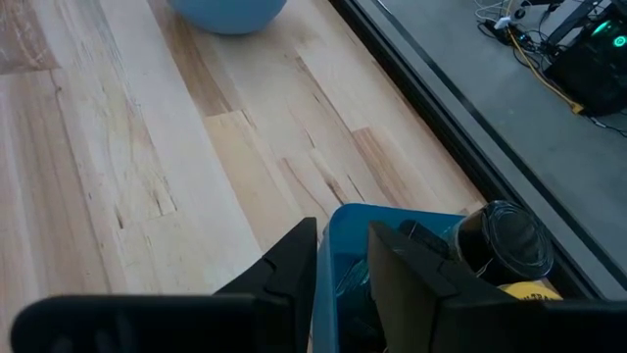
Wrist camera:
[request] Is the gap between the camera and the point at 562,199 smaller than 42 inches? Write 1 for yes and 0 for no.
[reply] 0
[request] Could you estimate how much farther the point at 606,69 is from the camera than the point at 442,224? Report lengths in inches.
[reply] 75.1
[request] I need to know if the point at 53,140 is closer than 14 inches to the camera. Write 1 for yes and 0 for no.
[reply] 1
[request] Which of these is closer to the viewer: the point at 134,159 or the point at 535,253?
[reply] point at 535,253
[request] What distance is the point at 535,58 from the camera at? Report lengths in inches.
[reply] 96.9
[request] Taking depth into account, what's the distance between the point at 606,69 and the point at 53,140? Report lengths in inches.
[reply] 115.9
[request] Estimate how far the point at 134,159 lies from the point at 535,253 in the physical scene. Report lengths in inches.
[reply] 10.8
